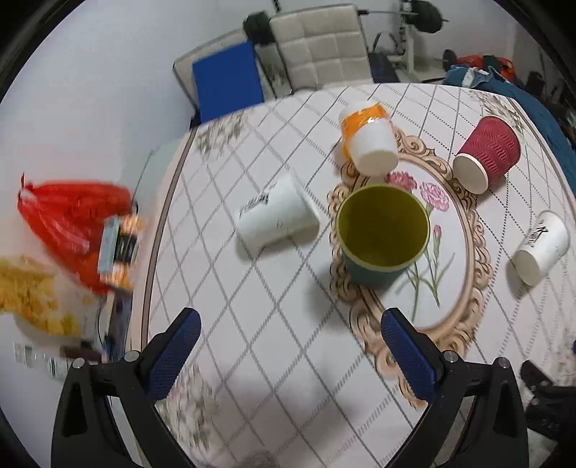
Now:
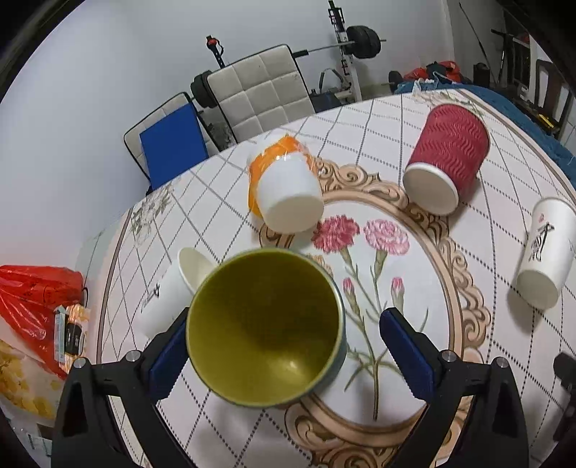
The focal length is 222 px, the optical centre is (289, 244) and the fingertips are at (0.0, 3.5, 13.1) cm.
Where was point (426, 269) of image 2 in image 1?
[457, 226]
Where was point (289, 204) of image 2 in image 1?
[377, 155]
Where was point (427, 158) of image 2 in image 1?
[472, 152]
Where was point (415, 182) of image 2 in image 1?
[460, 165]
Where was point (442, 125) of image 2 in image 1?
[489, 133]
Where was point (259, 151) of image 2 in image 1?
[355, 109]
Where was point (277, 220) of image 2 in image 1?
[365, 164]
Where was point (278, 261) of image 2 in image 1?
[400, 195]
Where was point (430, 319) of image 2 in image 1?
[454, 260]
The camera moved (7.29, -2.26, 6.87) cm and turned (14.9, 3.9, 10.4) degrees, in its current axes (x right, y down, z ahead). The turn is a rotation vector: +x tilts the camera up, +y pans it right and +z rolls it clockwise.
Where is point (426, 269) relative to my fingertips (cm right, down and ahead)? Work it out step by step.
In image 1: (457, 226)
Lens distortion: too large to triangulate
Depth ≈ 16.8 cm
Right of the camera ≈ 12.1 cm
Down from the camera ≈ 2.2 cm
From the fingertips = (right, down, depth) − fingertips = (12.1, 2.2, 16.8) − (0.0, 3.5, 13.1) = (12.1, -1.3, 3.7) cm
Would closing now pinch that exact spot? no
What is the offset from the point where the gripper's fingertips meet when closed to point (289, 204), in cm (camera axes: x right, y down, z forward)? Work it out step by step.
In image 1: (377, 155)
Lens distortion: too large to triangulate
Depth ≈ 19.0 cm
Right of the camera = (x − centre x) × depth / focal length = (289 − 289) × 19.0 / 222 = 0.0 cm
Down from the camera = (y − centre y) × depth / focal length = (204 − 244) × 19.0 / 222 = -3.4 cm
From the fingertips = (right, down, depth) − fingertips = (0.0, -3.4, 19.0) − (0.0, 3.5, 13.1) = (0.0, -6.9, 5.9) cm
Would closing now pinch that exact spot? no
